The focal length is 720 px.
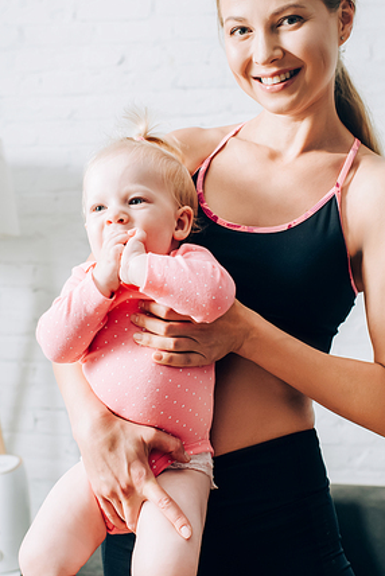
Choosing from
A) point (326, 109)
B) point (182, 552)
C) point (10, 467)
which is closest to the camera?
point (182, 552)

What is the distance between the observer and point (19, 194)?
2.65 meters

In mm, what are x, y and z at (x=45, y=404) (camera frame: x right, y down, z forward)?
(-547, 432, 2665)

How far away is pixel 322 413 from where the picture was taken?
8.08 ft

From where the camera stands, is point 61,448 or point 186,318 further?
point 61,448

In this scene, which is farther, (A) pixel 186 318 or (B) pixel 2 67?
(B) pixel 2 67

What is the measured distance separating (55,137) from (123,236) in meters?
1.79

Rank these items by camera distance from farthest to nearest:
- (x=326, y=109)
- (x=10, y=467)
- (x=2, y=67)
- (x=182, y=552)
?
(x=2, y=67), (x=10, y=467), (x=326, y=109), (x=182, y=552)

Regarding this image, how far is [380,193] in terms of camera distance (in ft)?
3.10

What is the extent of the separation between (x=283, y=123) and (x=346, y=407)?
0.43m

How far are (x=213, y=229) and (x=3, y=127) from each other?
1.85m

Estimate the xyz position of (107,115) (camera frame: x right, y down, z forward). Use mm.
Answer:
(-307, -622, 2573)

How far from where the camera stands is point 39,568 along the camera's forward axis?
0.91 metres

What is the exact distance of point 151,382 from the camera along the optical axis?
925 millimetres

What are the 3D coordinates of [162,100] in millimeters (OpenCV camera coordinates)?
(-107, -662, 2520)

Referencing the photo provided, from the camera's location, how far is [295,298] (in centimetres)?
99

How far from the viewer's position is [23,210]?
104 inches

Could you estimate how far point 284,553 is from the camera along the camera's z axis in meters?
0.94

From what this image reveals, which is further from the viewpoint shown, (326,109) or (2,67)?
(2,67)

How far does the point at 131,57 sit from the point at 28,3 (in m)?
0.44

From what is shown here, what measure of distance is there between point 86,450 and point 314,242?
402mm

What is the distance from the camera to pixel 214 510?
965 mm

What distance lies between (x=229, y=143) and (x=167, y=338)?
1.22ft
